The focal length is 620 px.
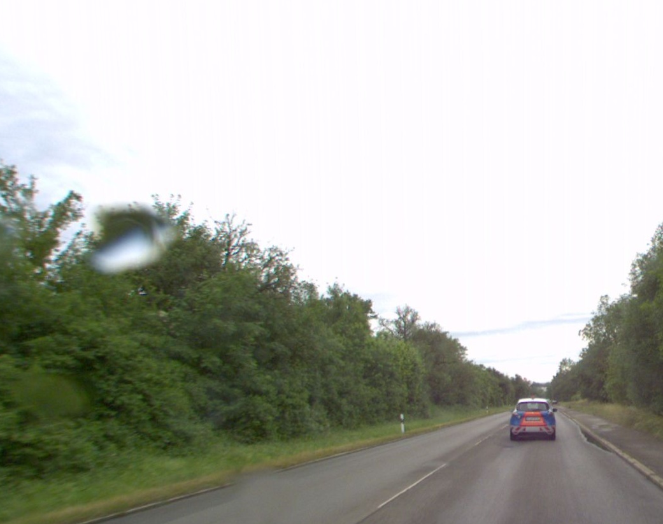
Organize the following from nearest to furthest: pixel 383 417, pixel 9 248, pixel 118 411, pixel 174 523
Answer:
pixel 174 523 < pixel 9 248 < pixel 118 411 < pixel 383 417

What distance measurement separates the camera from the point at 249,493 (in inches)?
459

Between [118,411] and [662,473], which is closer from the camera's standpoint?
[662,473]

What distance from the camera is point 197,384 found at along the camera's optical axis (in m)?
24.5

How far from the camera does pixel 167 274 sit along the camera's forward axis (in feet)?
98.1

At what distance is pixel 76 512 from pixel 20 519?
106 centimetres

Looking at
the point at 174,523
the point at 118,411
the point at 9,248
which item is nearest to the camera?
the point at 174,523

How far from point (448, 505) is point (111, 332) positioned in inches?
548

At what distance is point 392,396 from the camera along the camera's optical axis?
42.2 meters

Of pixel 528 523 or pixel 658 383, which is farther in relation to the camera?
pixel 658 383

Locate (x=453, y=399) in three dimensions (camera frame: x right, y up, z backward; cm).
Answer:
(1449, -1624, -7485)

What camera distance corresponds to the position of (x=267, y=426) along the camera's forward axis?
2466cm

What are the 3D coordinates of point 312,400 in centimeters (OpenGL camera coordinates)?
(-90, -684, -3255)

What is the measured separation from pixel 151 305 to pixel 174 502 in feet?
64.5

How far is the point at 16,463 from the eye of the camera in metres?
14.7

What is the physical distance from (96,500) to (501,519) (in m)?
8.58

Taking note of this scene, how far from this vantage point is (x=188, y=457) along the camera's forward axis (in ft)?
62.0

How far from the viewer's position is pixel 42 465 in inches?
583

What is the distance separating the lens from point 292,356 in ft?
94.5

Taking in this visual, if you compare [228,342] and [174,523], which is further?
[228,342]

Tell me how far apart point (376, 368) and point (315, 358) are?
1467 centimetres

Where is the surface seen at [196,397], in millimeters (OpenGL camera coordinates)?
(-4498, -4785, -23900)

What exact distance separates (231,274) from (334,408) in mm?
9029
